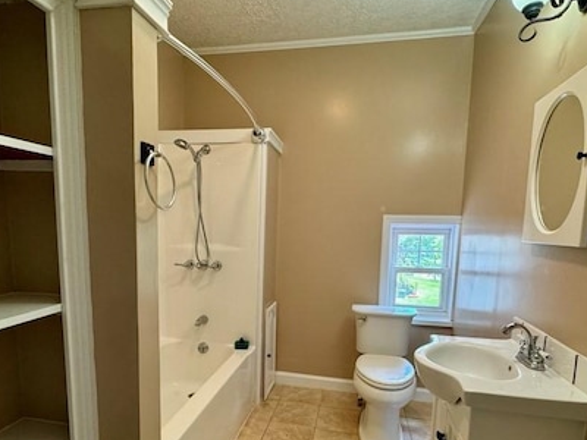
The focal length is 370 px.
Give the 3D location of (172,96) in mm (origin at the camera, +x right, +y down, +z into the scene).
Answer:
(-972, -951, 3017)

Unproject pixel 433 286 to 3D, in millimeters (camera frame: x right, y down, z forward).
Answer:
(1078, 540, 2874)

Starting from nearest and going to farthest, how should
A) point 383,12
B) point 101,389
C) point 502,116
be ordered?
1. point 101,389
2. point 502,116
3. point 383,12

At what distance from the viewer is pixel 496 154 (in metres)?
2.19

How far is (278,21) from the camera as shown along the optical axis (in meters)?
2.74

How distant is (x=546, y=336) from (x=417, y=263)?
1470 millimetres

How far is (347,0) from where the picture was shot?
8.26 feet

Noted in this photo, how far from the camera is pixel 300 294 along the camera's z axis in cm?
298

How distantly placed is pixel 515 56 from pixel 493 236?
915 millimetres

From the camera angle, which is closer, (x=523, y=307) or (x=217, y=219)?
(x=523, y=307)

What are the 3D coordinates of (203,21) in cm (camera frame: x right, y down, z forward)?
(-64, -135, 275)

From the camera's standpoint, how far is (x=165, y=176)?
8.94ft

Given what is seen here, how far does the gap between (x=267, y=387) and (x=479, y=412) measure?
6.25 ft

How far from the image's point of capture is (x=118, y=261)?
106 centimetres

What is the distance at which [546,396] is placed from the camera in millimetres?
1142

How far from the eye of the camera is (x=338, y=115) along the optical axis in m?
2.98

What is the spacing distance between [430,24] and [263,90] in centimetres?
125

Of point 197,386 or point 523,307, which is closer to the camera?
point 523,307

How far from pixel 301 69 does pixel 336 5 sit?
56cm

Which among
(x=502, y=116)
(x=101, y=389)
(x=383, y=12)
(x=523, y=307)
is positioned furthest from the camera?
(x=383, y=12)

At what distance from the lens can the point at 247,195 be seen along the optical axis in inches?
105

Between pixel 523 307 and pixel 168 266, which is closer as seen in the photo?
pixel 523 307

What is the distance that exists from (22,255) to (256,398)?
1962 mm
